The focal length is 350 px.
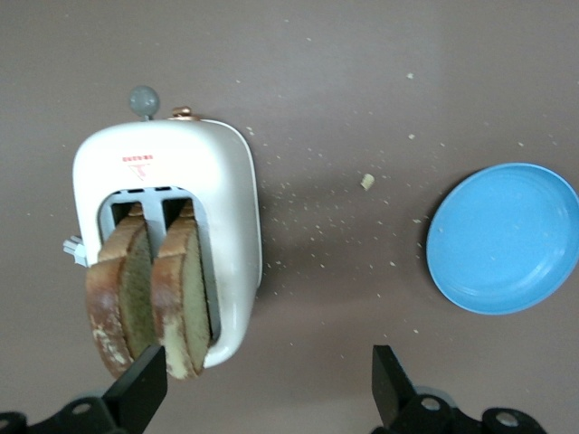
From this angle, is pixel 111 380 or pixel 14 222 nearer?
pixel 14 222

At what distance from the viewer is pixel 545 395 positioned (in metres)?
0.52

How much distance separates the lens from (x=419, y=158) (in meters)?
0.43

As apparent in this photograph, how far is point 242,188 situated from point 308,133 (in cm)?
13.6

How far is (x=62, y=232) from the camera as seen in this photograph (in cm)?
44.8

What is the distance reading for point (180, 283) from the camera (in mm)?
224

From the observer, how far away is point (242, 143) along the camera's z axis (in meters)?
0.39

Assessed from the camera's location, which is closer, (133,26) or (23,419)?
(23,419)

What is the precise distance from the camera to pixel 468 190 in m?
0.43

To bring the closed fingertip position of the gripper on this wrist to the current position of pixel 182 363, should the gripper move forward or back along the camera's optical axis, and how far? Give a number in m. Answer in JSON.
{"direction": "forward", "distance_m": 0.068}

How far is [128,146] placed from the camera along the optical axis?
0.27m

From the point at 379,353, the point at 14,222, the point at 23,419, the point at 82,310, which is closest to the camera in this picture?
the point at 23,419

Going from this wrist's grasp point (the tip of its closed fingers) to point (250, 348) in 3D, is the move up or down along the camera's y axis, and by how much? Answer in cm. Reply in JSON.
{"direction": "down", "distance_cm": 11.8}

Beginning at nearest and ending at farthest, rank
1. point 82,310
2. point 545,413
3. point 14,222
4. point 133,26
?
point 133,26
point 14,222
point 82,310
point 545,413

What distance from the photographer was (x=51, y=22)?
15.26 inches

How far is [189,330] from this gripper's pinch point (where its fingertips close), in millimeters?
95

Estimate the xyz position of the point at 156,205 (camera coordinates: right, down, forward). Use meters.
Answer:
(-0.109, -0.012, 0.281)

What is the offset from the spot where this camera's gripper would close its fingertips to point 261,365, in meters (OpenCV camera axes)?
(-0.034, 0.146, 0.338)

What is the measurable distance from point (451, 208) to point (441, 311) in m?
0.15

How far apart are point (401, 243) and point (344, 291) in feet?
0.32

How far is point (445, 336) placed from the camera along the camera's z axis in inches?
19.38

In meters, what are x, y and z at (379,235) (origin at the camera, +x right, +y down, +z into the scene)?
(0.113, 0.019, 0.454)

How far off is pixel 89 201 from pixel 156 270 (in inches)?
3.98

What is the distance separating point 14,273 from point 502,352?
26.93 inches

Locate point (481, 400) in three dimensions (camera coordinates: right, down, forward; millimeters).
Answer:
(283, 270, 520)

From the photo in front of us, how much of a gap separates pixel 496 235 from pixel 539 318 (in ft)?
0.49

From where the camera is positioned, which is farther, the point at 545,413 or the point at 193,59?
the point at 545,413
